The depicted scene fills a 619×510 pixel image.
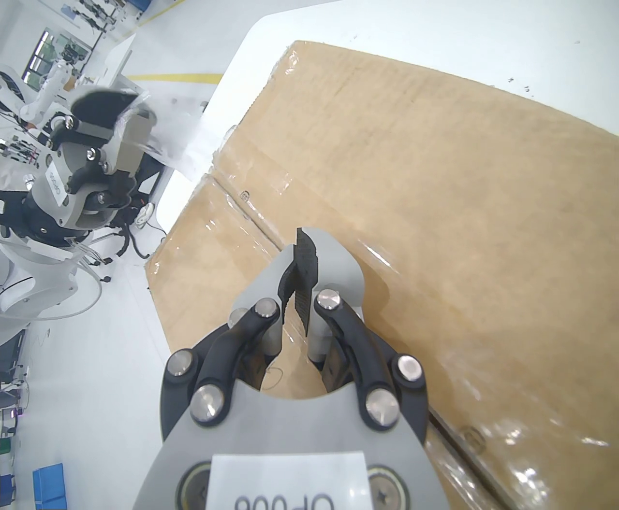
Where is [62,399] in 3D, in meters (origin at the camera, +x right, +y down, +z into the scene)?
(-2.640, 1.732, 2.251)

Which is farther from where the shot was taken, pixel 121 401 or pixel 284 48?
pixel 121 401

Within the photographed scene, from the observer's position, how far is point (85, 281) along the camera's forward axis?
2495 mm

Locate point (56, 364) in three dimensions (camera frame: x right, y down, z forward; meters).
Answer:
(-2.995, 1.493, 2.534)

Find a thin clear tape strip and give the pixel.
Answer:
[169,149]

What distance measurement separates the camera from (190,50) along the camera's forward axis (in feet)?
7.754

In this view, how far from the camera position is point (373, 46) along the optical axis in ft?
1.117

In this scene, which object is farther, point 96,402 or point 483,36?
point 96,402

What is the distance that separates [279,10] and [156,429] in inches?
119.09

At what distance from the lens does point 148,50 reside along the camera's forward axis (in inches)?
129.60

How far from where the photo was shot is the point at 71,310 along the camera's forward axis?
8.450 ft

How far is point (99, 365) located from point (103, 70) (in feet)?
8.093

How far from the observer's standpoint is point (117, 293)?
199.2 centimetres

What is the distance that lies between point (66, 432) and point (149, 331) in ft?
6.348

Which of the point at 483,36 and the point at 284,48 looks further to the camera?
the point at 284,48

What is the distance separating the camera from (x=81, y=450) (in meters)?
1.812

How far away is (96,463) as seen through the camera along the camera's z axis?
1642 millimetres

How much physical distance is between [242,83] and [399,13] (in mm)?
359
